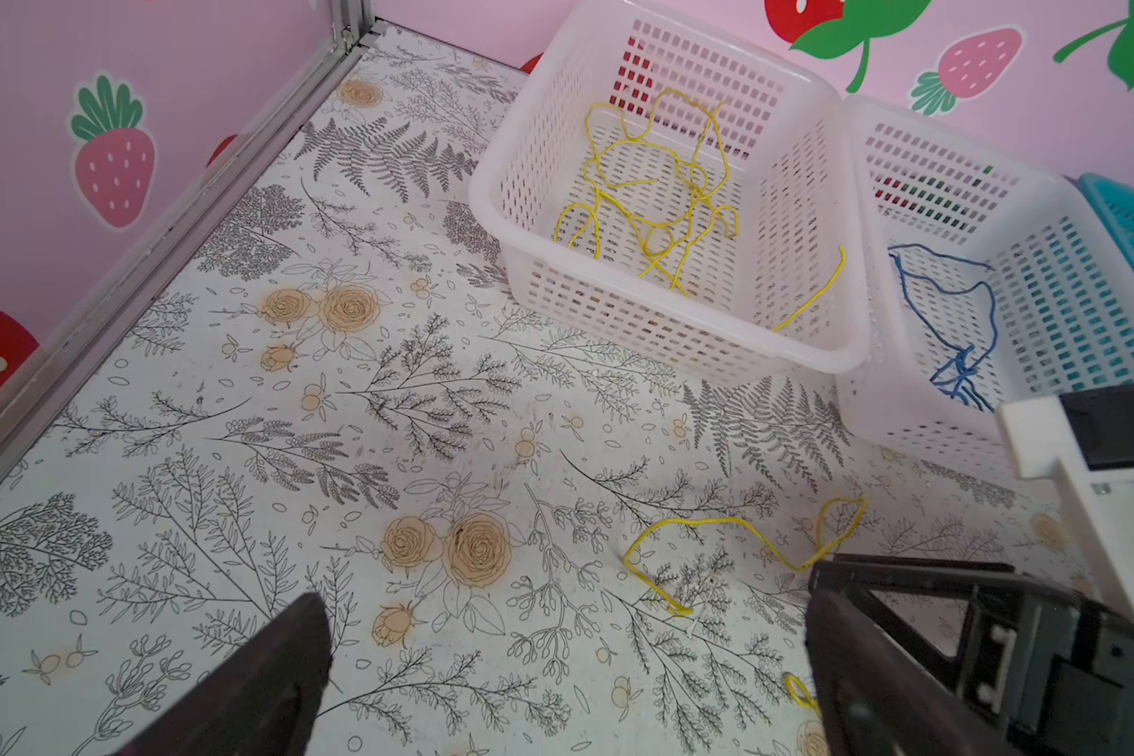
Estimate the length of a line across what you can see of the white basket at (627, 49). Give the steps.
True size ~ 26.6 cm
Edges: (503, 120), (864, 268)
Apparent size = sqrt((864 - 503)**2 + (268 - 120)**2) = 390 px
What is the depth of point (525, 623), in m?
0.28
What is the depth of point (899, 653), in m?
0.07
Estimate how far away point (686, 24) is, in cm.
48.2
